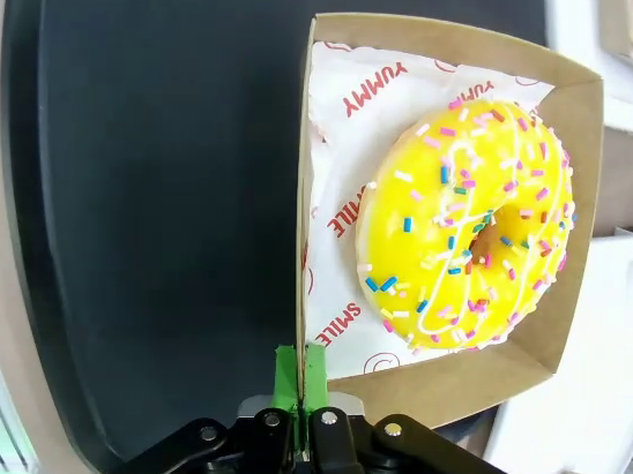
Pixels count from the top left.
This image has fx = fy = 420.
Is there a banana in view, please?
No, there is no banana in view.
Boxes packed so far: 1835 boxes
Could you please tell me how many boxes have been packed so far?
1835 boxes
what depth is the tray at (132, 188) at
16.6 centimeters
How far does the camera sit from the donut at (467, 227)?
11.6 centimeters
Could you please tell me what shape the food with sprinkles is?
It is a round ring with a hole in the middle.
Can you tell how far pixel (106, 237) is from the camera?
16.8 centimeters
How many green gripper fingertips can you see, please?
Two green fingertips.
